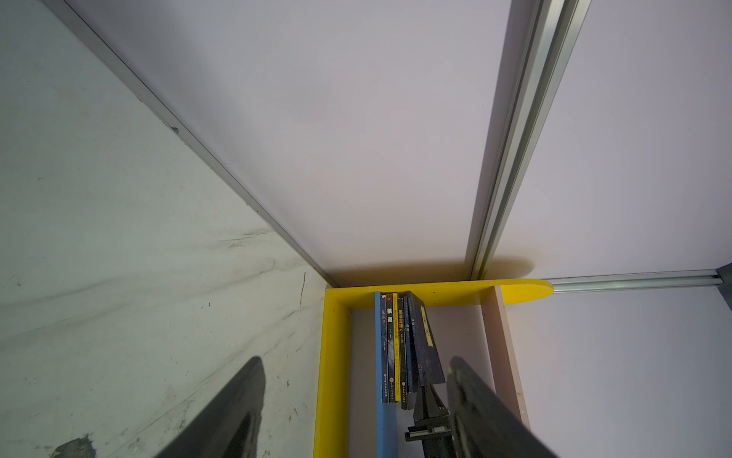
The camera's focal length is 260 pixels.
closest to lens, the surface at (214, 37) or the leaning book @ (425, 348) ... the surface at (214, 37)
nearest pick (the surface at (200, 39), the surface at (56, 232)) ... the surface at (56, 232)
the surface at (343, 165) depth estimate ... 0.380 m
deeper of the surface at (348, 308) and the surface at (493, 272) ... the surface at (348, 308)
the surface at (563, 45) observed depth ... 0.213 m
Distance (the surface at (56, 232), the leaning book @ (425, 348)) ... 0.602 m
